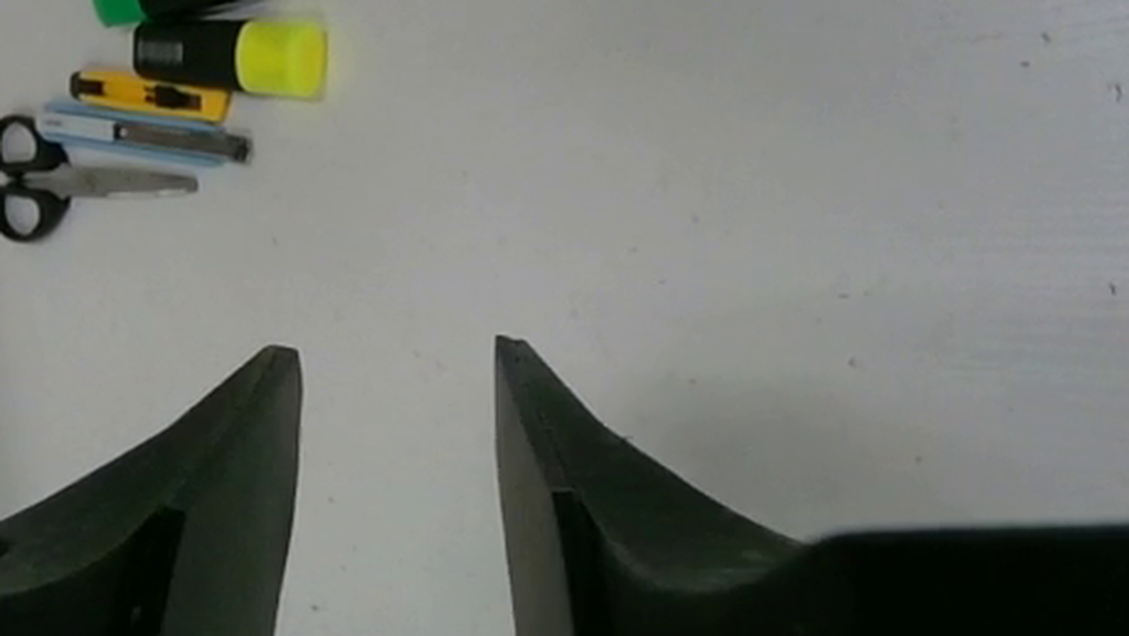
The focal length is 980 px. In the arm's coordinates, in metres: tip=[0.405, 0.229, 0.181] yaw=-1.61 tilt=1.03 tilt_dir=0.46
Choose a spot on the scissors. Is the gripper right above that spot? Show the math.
Scissors: at (33, 173)
Going straight down, the gripper lands at: (762, 291)
Error right in the picture ≈ -0.358 m
Error up in the picture ≈ 0.046 m
Picture right, in the arm's axes = (cos(yaw), sin(yaw)) = (cos(-1.61), sin(-1.61)) = (-0.039, -0.999)
Picture up, in the arm's axes = (-sin(yaw), cos(yaw)) = (0.999, -0.039)
Move = error right * picture right + error up * picture up = -0.358 * (-0.039, -0.999) + 0.046 * (0.999, -0.039) = (0.060, 0.356) m
Target = tip + move = (0.405, 0.229) + (0.060, 0.356) = (0.465, 0.585) m
Distance to move = sqrt(0.060^2 + 0.356^2) = 0.361 m
Lined up (within 0.02 m)? 0.361 >= 0.02, so no
